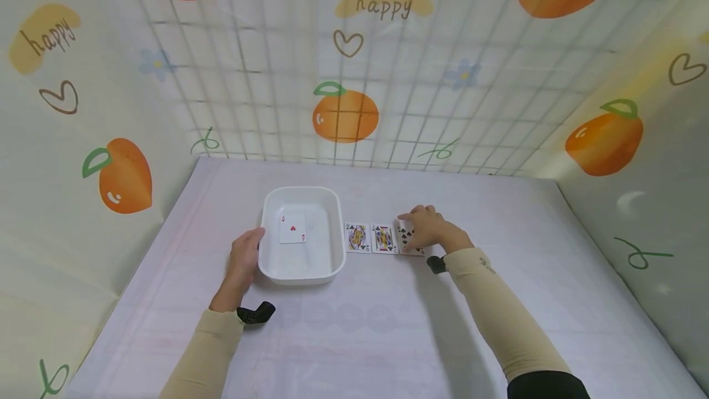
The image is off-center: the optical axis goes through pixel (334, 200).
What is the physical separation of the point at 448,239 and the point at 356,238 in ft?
0.664

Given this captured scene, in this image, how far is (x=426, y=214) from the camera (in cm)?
56.0

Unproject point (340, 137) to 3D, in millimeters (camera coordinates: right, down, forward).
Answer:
(16, -180, 706)

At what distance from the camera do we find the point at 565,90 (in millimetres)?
564

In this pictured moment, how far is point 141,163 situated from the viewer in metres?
0.573

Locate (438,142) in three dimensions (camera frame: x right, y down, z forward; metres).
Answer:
(0.267, -0.163, 0.702)

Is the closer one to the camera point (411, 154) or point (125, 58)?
point (125, 58)

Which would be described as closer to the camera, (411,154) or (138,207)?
(138,207)

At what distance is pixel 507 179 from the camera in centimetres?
78.4

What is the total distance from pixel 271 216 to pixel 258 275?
0.153 m

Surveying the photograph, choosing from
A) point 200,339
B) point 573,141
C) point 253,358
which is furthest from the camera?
point 573,141

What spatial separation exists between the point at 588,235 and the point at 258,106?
2.806 feet

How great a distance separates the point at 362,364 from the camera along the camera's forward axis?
44.3 cm

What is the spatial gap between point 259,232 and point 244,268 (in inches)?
3.36

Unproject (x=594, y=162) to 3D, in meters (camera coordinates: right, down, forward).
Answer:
(0.626, -0.102, 0.660)

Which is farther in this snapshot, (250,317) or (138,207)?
(138,207)

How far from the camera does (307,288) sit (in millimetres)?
544

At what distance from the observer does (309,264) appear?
562mm

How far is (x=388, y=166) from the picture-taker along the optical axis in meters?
0.791

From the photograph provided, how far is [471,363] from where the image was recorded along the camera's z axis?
452 mm

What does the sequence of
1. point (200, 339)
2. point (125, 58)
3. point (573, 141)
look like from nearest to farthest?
point (200, 339), point (125, 58), point (573, 141)

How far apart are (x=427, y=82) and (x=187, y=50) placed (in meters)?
0.487

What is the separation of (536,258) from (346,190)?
1.506ft
